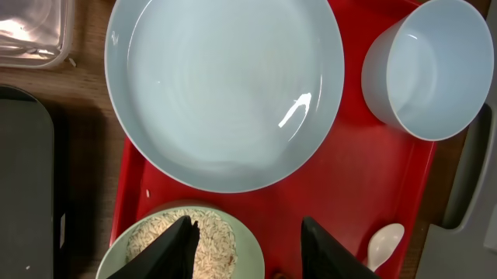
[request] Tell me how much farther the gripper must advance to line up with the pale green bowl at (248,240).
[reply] 77 mm
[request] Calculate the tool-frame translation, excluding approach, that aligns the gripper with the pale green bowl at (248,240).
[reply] right: 1 mm; down: 91 mm
